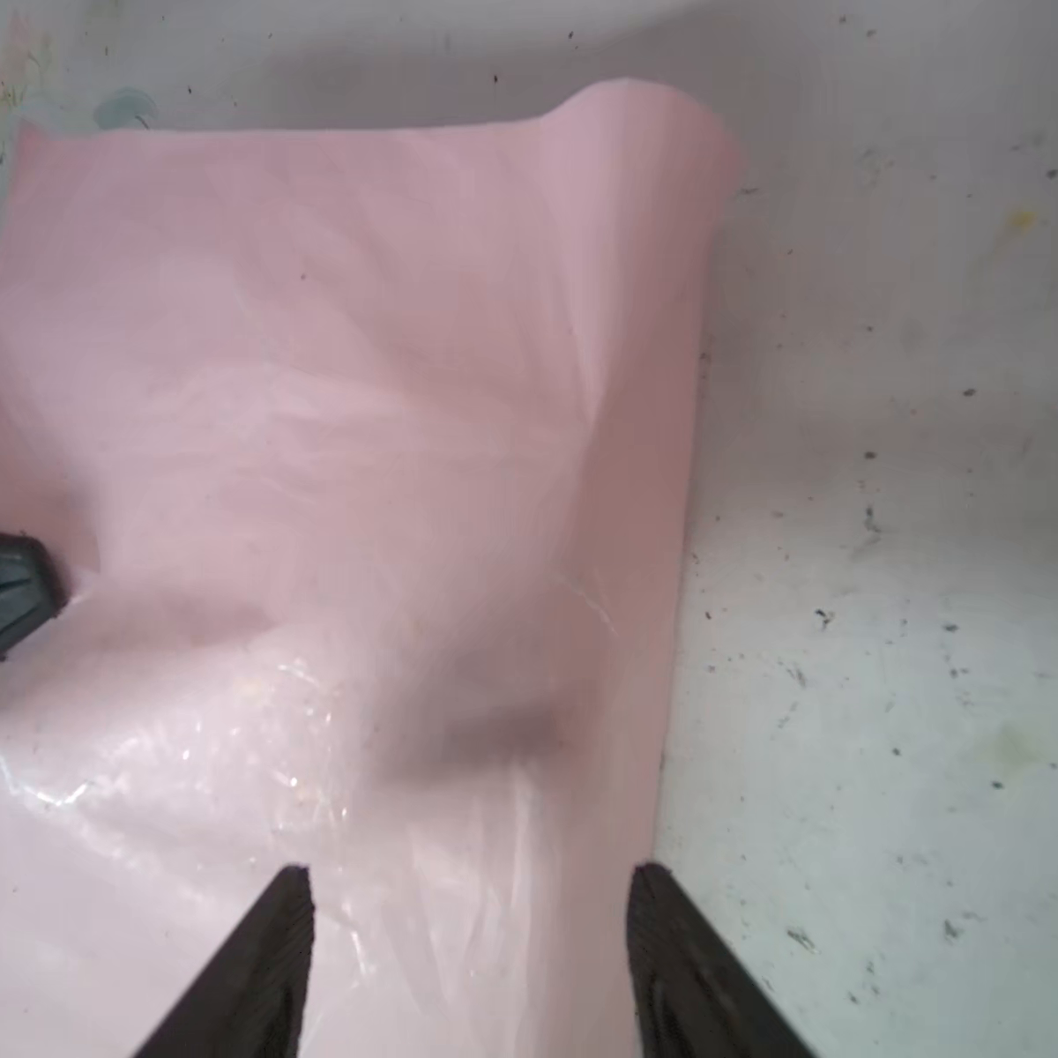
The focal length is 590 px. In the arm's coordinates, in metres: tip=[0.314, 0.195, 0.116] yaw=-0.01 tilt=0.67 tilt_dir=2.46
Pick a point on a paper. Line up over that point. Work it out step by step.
Paper: pixel (319, 402)
Going straight down, the gripper lands at: (642, 712)
Error right in the image ≈ -0.035 m
Error up in the image ≈ 0.078 m
Image right, in the arm's axes = (cos(yaw), sin(yaw)) = (cos(-0.01), sin(-0.01)) = (1.000, -0.010)
Image up, in the arm's axes = (-sin(yaw), cos(yaw)) = (0.010, 1.000)
Move = error right * image right + error up * image up = -0.035 * (1.000, -0.010) + 0.078 * (0.010, 1.000) = (-0.034, 0.078) m
New position = tip + move = (0.314, 0.195) + (-0.034, 0.078) = (0.280, 0.273) m
Distance to move = sqrt((-0.034)^2 + 0.078^2) = 0.085 m
Already lined up (within 0.02 m)? 0.085 >= 0.02, so no
